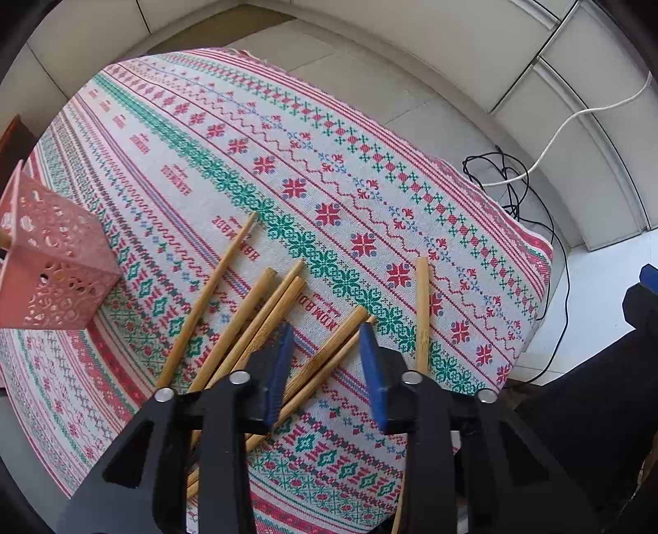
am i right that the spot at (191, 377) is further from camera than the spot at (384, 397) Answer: Yes
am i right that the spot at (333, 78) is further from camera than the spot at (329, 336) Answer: Yes
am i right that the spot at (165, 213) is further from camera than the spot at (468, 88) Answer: No
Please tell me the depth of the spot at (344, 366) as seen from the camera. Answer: 14.0 cm
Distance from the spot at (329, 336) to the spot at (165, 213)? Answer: 13.9 cm
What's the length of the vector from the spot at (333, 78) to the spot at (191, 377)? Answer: 66.6 cm
